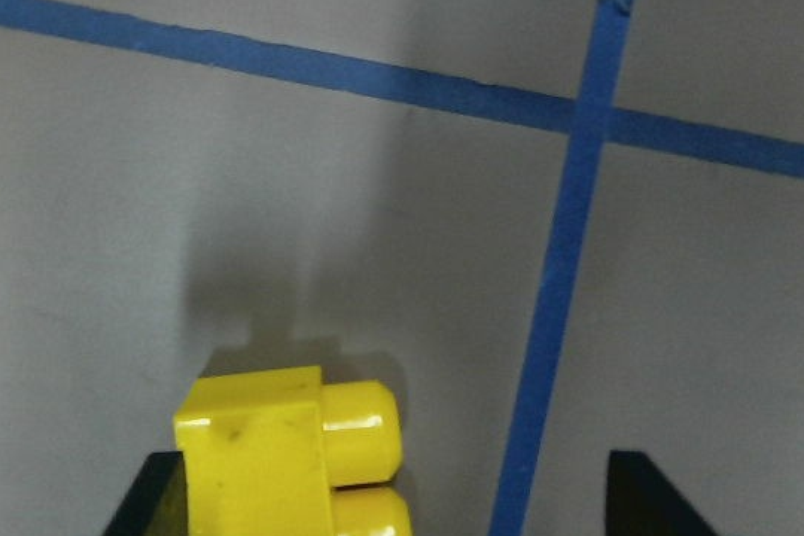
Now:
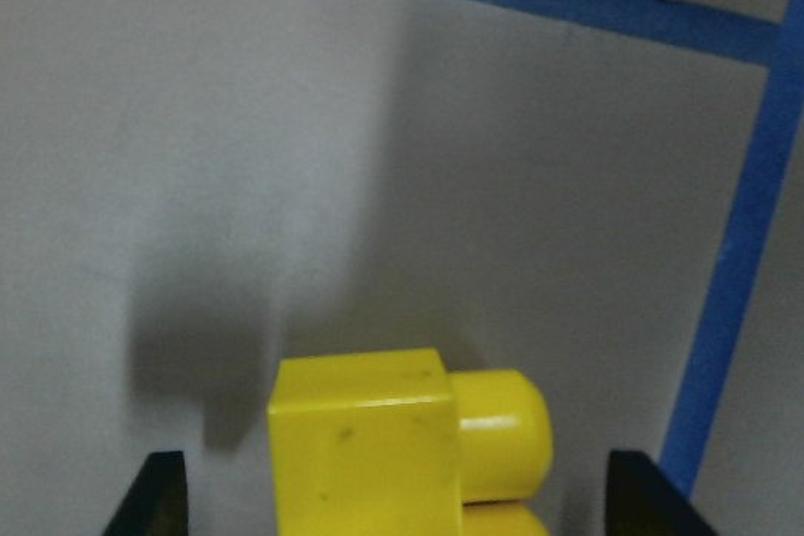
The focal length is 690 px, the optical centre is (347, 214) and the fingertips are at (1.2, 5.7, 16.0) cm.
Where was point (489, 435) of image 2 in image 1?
[351, 432]
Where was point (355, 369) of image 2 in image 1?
[248, 384]
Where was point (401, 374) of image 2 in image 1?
[282, 387]
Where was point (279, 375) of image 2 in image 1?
[189, 392]
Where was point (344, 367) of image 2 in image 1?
[241, 382]
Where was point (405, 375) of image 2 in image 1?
[285, 388]
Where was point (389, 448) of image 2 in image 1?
[269, 444]
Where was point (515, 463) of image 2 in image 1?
[373, 453]
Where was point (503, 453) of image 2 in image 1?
[364, 446]
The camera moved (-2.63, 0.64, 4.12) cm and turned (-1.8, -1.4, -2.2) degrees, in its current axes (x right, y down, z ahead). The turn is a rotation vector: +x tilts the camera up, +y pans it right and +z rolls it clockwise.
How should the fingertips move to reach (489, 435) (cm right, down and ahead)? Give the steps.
In image 1: (351, 432)
Lens distortion: small
Corrected for the turn = (351, 432) rotated by (1.8, 1.4, 2.2) degrees = (360, 409)
Disparity in x = 360 - 489 = -129 px
Pixels from centre = 360 - 347 = 13 px
Depth = (focal length × move right - pixels from centre × move ahead) / disparity = (690 × (-2.63) - 13 × 4.12) / (-129) = (-1814.7 - 53.56) / (-129) = -1868.26 / (-129) = 14.5 cm
Right of the camera = (x - centre x) × depth / focal length = (489 - 347) × 14.5 / 690 = 3.0 cm
Down from the camera = (y - centre y) × depth / focal length = (435 - 214) × 14.5 / 690 = 4.6 cm
Offset = (right, down, depth) - fingertips = (3.0, 4.6, 14.5) - (1.2, 5.7, 16.0) = (1.8, -1.1, -1.5) cm
If I closed now, would that point be between the fingertips? maybe
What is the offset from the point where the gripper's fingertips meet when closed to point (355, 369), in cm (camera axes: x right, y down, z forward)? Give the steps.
In image 1: (248, 384)
Lens distortion: small
Corrected for the turn = (248, 384) rotated by (1.8, 1.4, 2.2) degrees = (260, 357)
Disparity in x = 260 - 355 = -95 px
Pixels from centre = 260 - 347 = -87 px
Depth = (focal length × move right - pixels from centre × move ahead) / disparity = (690 × (-2.63) - (-87) × 4.12) / (-95) = (-1814.7 - (-358.44)) / (-95) = -1456.26 / (-95) = 15.3 cm
Right of the camera = (x - centre x) × depth / focal length = (355 - 347) × 15.3 / 690 = 0.2 cm
Down from the camera = (y - centre y) × depth / focal length = (369 - 214) × 15.3 / 690 = 3.4 cm
Offset = (right, down, depth) - fingertips = (0.2, 3.4, 15.3) - (1.2, 5.7, 16.0) = (-1.0, -2.3, -0.7) cm
If I closed now, would that point be between the fingertips? no
